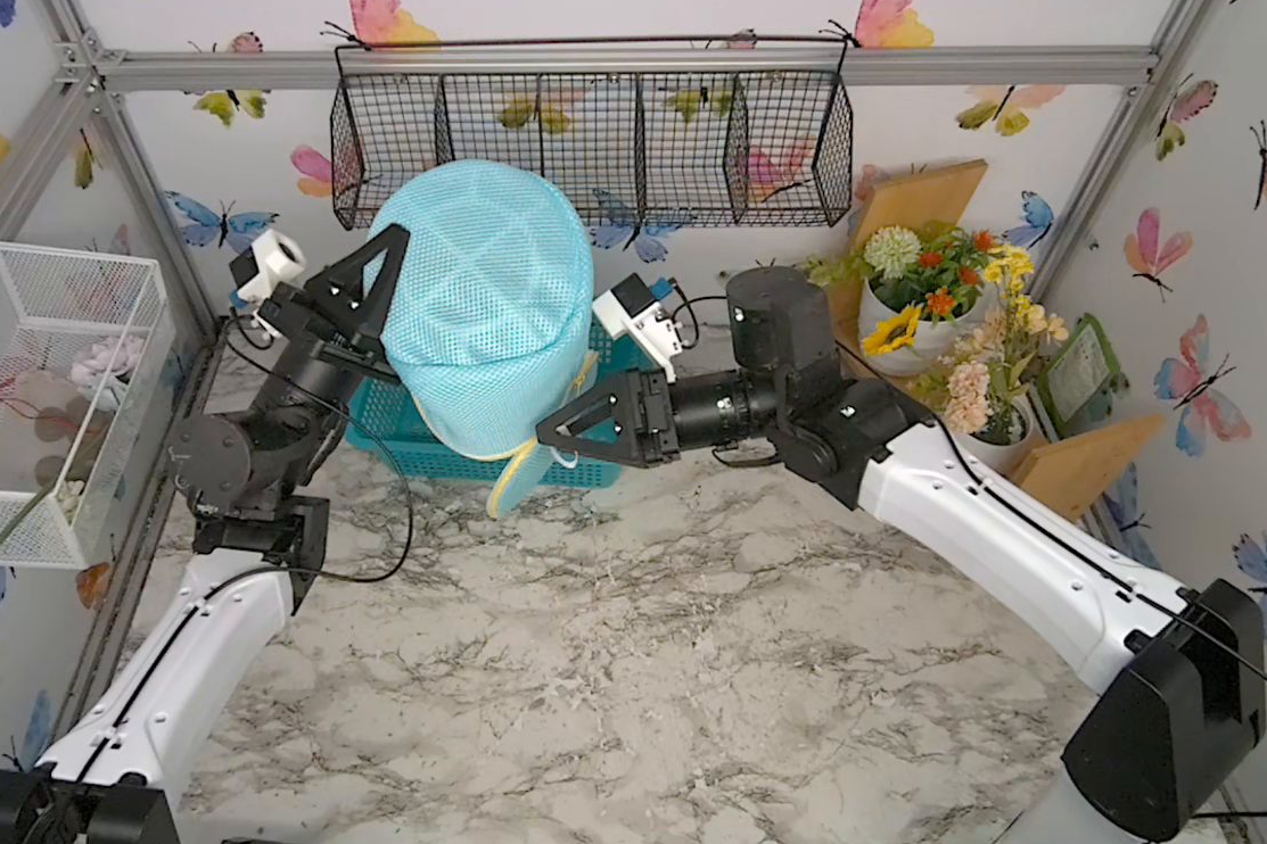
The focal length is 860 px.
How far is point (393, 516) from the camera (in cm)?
103.3
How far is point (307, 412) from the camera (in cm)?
58.7
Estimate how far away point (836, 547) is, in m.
1.006
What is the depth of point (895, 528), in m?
0.565
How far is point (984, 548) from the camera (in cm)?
50.7
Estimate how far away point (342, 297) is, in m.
0.597
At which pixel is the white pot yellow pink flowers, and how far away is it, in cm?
(979, 380), 87.0 cm
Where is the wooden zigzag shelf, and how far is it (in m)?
(937, 198), 0.999 m
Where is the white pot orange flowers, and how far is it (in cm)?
(919, 287), 99.2 cm
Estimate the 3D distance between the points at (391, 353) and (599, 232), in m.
0.615
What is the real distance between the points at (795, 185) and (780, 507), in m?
0.411
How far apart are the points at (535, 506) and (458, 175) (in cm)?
51.9
